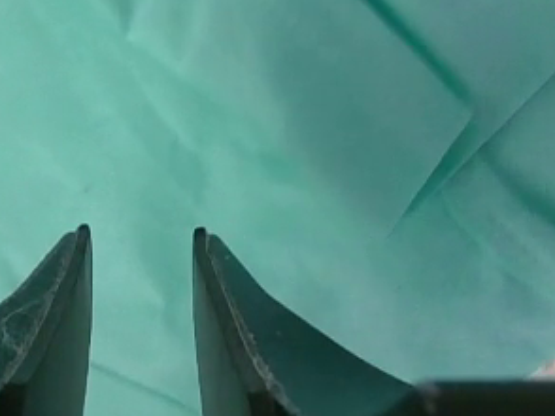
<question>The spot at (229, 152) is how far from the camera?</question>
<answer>22.7 cm</answer>
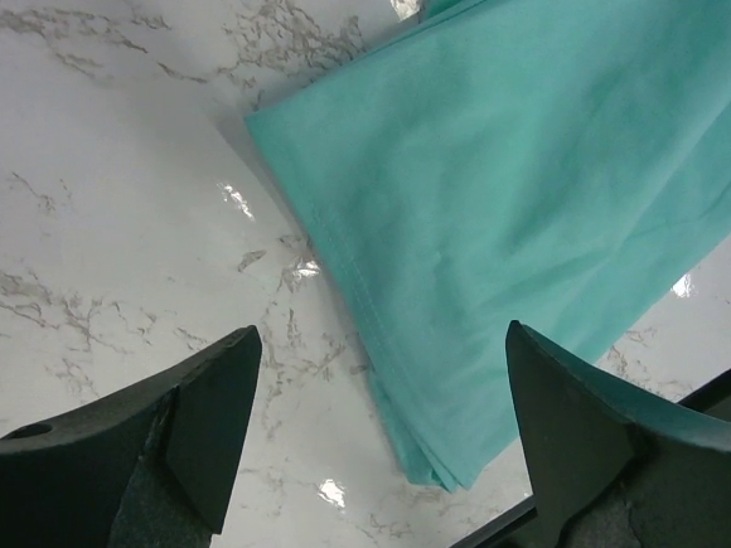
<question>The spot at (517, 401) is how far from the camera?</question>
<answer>13.4 cm</answer>
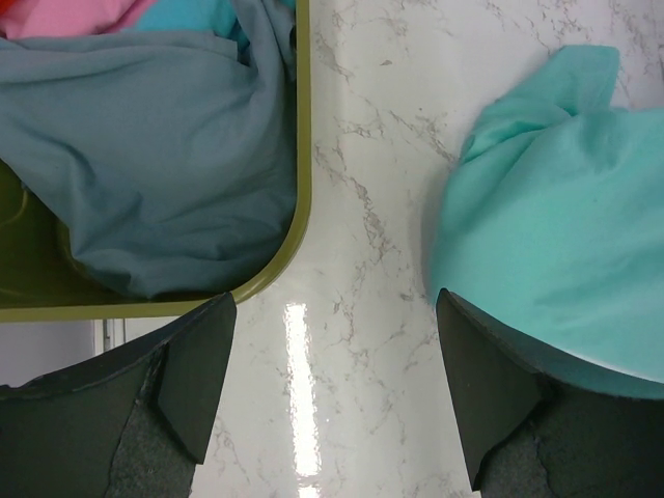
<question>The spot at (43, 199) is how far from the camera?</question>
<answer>34.4 cm</answer>
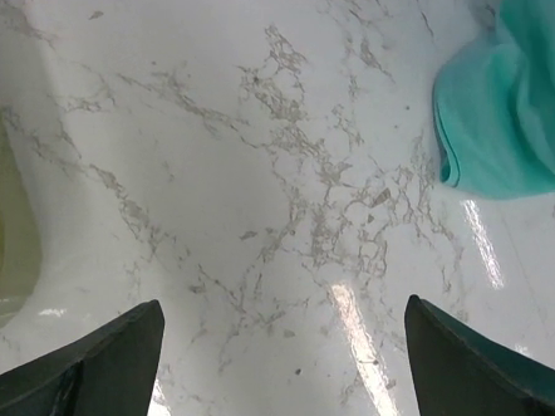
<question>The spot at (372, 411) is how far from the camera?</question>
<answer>42.1 cm</answer>
